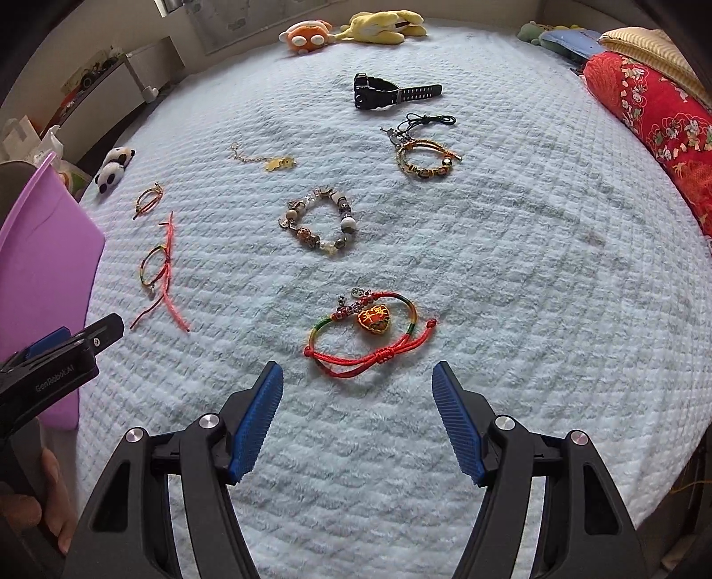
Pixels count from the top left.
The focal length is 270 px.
<question>Which is at a greater distance from the camera, the point at [292, 345] or the point at [276, 389]?
A) the point at [292, 345] B) the point at [276, 389]</question>
<answer>A) the point at [292, 345]</answer>
<question>Estimate the true distance between the pale blue quilted bedspread at [511, 267] and the orange heart charm at [373, 327].
A) 2.0 inches B) 4.5 inches</question>
<answer>B) 4.5 inches</answer>
<question>How far is the point at [292, 345] located from the point at [550, 438]?
A) 11.2 inches B) 6.1 inches</question>
<answer>B) 6.1 inches</answer>
<question>How far is the orange heart charm at [373, 327] from me, looking through this camera?
A) 6.6 inches B) 10.0 inches</question>
<answer>A) 6.6 inches</answer>
<question>Camera-to-point at [426, 359] range?
A) 6.4 inches B) 1.5 inches C) 3.1 inches D) 0.7 inches</question>
<answer>A) 6.4 inches</answer>
<question>Order the pale blue quilted bedspread at [511, 267] and the point at [240, 103] by distance to the camera: which is closest?
A) the point at [240, 103] B) the pale blue quilted bedspread at [511, 267]</question>
<answer>B) the pale blue quilted bedspread at [511, 267]</answer>
